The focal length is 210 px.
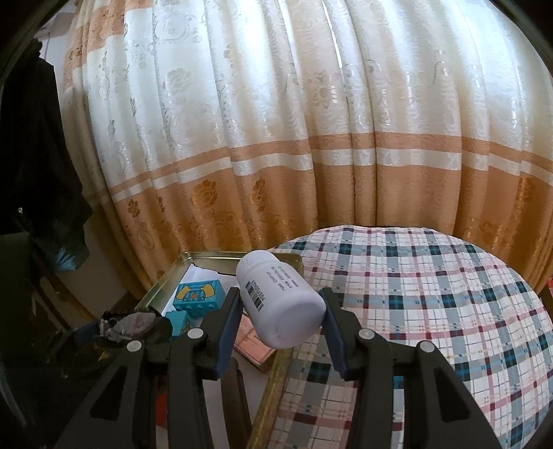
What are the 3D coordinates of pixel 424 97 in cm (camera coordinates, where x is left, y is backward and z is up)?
(-26.9, -25.7, 26.1)

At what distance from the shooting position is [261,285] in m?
0.099

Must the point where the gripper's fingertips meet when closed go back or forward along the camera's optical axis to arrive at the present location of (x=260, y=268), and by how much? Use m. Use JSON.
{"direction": "back", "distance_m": 0.020}

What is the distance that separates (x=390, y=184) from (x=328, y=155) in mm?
139

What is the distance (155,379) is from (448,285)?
34.1 centimetres

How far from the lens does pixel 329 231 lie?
39.3 centimetres

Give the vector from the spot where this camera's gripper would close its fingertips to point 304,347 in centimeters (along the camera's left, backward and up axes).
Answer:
(-2.7, -8.7, -8.7)

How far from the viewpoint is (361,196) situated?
41.6 cm

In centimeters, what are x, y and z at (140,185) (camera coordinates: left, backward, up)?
(52.3, -66.4, 20.0)

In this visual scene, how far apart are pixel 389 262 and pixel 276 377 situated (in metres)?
0.247

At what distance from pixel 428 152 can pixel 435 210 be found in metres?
0.118

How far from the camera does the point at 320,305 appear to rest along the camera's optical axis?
0.094 meters

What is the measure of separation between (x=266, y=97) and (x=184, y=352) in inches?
20.75

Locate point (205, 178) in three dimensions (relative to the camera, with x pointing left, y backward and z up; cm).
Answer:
(20.6, -55.2, 16.7)

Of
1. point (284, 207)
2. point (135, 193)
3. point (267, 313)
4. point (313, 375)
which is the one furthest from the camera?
point (135, 193)

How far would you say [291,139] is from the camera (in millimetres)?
408

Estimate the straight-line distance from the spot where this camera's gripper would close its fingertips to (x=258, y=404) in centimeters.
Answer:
12.4

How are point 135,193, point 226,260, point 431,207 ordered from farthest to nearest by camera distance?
point 135,193
point 431,207
point 226,260

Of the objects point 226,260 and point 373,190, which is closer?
point 226,260

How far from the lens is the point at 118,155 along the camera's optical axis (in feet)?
1.938

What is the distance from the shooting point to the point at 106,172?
0.622 m

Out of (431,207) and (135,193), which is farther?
(135,193)

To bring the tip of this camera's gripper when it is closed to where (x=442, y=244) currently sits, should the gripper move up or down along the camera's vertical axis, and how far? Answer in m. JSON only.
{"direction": "up", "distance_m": 0.026}

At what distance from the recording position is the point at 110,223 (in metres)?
0.769

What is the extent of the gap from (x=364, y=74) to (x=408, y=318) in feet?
1.326

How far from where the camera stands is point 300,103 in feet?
1.158

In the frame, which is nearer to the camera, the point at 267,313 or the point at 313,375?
the point at 267,313
